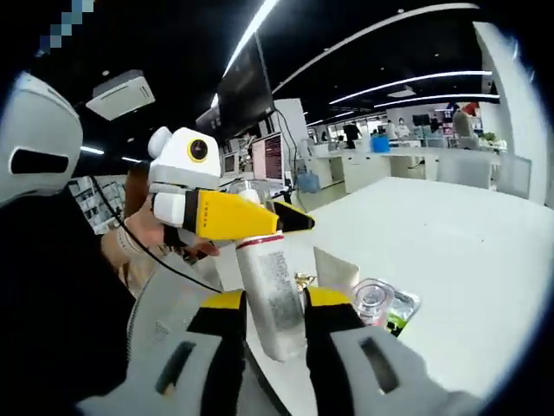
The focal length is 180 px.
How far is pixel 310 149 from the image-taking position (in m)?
3.887

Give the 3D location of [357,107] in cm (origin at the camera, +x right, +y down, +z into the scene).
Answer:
(261.0, -318.1, 477.3)

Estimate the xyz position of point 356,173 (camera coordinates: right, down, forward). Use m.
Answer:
(1.359, -0.569, 2.819)

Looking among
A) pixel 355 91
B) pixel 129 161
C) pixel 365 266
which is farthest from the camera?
pixel 355 91

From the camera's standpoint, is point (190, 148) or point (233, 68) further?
point (233, 68)

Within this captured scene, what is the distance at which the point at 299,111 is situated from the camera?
14.100ft

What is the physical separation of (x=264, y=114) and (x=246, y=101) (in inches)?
6.48

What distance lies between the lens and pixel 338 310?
76mm

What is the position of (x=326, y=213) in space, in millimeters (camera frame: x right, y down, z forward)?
(216, 25, 744)

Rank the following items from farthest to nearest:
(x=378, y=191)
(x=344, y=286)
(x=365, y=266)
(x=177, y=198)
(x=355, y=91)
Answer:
(x=355, y=91), (x=378, y=191), (x=365, y=266), (x=344, y=286), (x=177, y=198)

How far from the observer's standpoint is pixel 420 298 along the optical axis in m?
0.229

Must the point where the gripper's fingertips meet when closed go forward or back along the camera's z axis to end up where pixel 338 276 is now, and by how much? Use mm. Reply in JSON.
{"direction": "forward", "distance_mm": 28}

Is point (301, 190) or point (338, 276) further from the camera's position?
point (301, 190)

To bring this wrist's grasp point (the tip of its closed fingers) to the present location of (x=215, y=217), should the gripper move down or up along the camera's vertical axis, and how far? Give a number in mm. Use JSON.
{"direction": "up", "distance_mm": 50}

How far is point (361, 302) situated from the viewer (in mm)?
127

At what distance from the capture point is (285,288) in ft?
0.336

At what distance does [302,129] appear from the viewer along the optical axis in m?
4.313

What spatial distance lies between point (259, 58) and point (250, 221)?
0.642 metres

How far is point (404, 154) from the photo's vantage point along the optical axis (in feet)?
6.211

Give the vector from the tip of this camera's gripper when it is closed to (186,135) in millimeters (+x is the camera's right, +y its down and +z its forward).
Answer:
(-103, -130, 36)

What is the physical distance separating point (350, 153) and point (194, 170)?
3.260 metres

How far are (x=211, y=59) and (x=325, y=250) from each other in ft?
9.489

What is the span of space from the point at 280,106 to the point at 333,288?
4.754 m

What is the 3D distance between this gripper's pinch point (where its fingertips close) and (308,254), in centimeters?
38.4

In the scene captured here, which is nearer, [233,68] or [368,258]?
[368,258]

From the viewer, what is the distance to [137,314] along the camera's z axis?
0.160 meters

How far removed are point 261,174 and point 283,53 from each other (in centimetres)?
280.4
